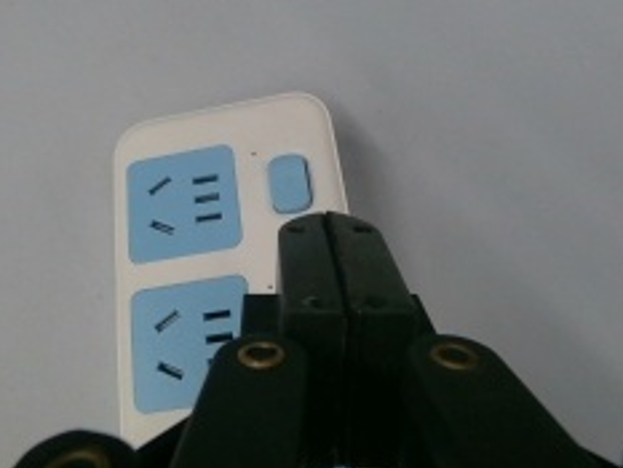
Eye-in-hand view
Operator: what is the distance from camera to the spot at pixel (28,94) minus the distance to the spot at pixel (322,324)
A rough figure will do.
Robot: 6 inches
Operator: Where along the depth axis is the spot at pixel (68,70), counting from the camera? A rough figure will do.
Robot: 9 inches
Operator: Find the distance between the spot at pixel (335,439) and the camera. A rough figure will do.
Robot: 3 inches
